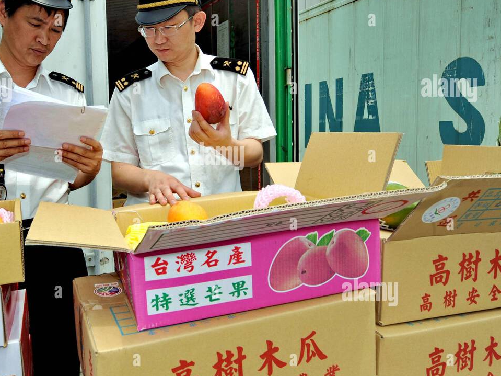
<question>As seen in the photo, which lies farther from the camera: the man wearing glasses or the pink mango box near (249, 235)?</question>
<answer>the man wearing glasses</answer>
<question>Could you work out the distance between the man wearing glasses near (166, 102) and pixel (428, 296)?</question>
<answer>109.9 cm</answer>
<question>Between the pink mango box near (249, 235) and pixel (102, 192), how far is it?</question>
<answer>131.4 cm</answer>
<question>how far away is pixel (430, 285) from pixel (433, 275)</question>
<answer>2.1 cm</answer>
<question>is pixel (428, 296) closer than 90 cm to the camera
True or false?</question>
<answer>false</answer>
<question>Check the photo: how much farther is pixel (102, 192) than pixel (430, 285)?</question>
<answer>110.0 cm</answer>
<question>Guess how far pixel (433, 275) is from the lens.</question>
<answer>115.8 cm</answer>
